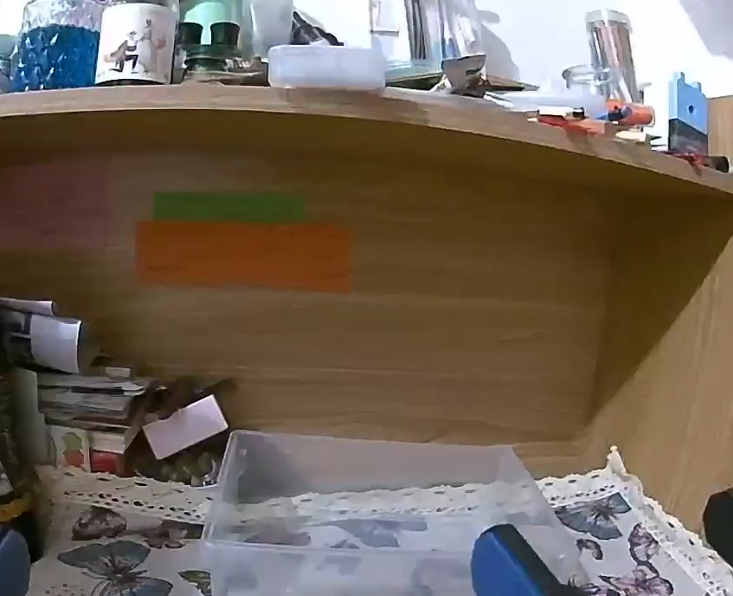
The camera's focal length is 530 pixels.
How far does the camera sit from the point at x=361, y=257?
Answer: 524 mm
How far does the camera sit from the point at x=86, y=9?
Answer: 281 mm
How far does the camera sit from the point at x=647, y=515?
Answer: 451 mm
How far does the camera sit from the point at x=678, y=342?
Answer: 464 mm
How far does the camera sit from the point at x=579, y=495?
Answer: 513 mm
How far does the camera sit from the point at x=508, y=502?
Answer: 444 mm
